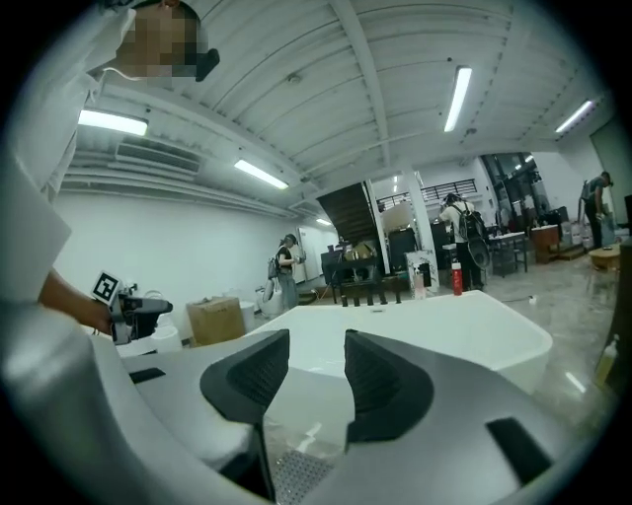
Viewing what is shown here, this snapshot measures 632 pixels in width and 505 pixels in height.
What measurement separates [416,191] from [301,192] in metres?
2.765

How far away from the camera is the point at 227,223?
3000mm

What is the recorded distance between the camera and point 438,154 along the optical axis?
2438mm

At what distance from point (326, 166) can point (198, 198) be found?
265.1cm

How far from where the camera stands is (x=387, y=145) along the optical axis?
2.137m

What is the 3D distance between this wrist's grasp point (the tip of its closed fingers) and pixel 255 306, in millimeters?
3698

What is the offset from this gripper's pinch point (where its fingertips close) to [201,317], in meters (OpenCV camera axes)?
(-1.613, 0.834, 1.642)

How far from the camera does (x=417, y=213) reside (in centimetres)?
268.6

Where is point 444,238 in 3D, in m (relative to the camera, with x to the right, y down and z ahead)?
(2.747, -0.358, 2.610)

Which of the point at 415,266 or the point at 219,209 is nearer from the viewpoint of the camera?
the point at 415,266

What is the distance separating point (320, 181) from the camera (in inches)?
138.70

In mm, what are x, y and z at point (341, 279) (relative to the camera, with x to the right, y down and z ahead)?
(588, 573, 3416)

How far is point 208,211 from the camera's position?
2623mm

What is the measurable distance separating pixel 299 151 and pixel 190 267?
2.821 metres

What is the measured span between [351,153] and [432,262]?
2.362 meters

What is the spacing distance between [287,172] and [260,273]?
8.130 feet

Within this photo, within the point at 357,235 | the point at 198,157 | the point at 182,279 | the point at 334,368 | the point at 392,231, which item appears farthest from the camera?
the point at 357,235

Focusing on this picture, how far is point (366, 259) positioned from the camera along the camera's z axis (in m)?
2.917

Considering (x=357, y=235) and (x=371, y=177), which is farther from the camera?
(x=357, y=235)

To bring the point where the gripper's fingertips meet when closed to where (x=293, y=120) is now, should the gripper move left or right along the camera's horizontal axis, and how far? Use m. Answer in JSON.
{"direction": "left", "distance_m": 0.294}

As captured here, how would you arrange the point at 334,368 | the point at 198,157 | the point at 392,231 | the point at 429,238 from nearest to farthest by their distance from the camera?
the point at 334,368 < the point at 198,157 < the point at 429,238 < the point at 392,231

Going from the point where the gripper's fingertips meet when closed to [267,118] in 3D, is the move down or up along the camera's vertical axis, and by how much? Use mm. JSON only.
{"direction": "up", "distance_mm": 1836}

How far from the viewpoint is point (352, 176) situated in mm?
3402

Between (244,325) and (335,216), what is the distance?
3772mm

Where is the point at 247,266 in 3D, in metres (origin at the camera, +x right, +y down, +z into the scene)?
(-1.609, 0.280, 3.350)

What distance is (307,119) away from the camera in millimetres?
1660

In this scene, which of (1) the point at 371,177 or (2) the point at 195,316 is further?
(1) the point at 371,177
